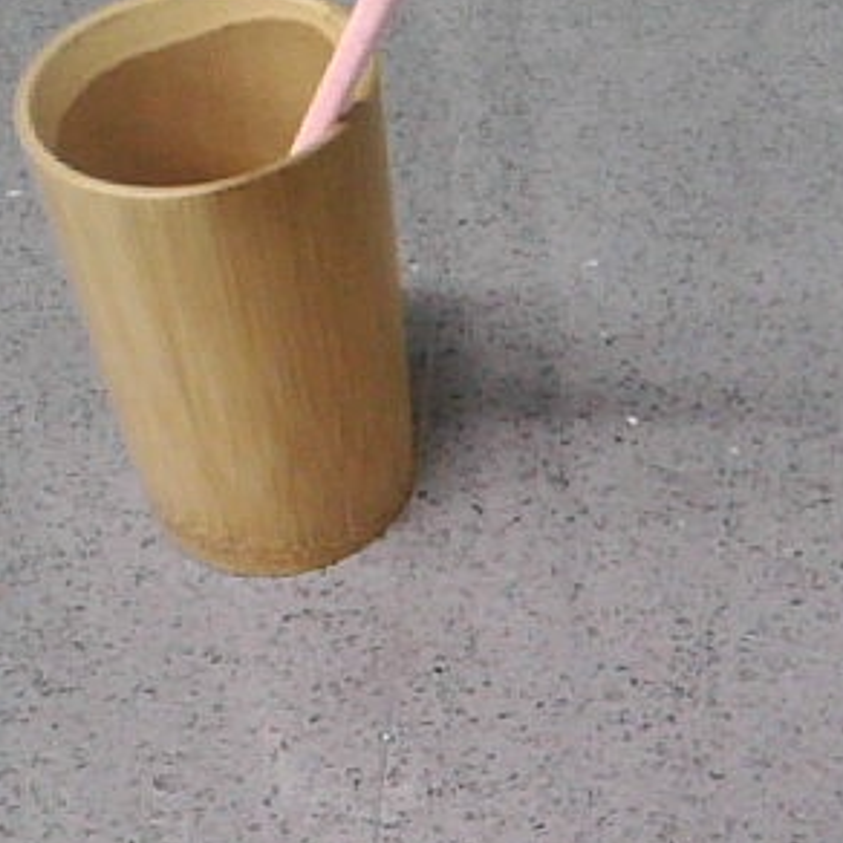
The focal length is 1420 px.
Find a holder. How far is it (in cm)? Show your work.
Location: (229, 278)
Opposite edges: (71, 269), (400, 268)
Size in pixels = √((400 − 71)² + (269 − 268)²) = 329 px
True size ≈ 7.8 cm
Depth = focal length × true size / size in pixels = 1420 × 7.8 / 329 = 33.7 cm
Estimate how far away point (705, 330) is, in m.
0.45
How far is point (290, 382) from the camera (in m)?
0.34
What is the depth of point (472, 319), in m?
0.46
